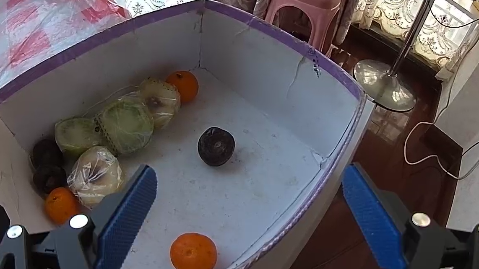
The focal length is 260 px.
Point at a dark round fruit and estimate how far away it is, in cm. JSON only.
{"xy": [215, 143], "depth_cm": 27.7}
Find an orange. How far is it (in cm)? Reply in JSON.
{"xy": [192, 251], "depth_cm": 18.5}
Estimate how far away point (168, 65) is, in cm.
35.0
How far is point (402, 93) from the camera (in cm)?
135.8
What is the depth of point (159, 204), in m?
0.240
